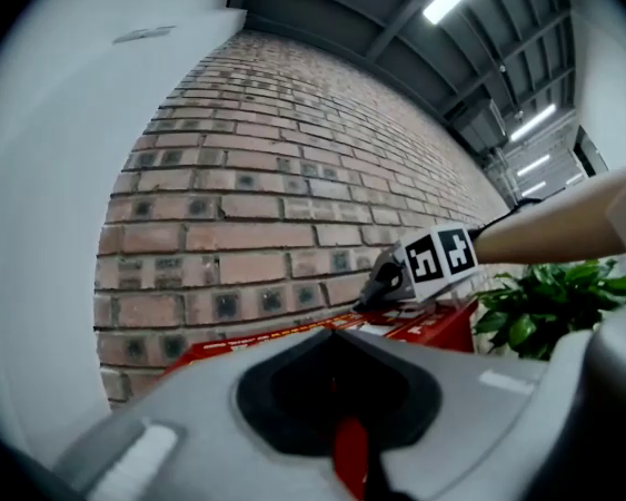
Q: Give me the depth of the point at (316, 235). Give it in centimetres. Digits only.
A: 34.5
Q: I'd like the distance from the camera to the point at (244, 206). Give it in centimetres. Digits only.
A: 30.4
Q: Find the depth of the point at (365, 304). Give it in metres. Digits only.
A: 0.283
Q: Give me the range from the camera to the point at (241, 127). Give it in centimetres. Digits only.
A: 35.8
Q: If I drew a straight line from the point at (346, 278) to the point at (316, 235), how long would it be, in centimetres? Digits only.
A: 11.0
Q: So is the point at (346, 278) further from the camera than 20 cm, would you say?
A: Yes.
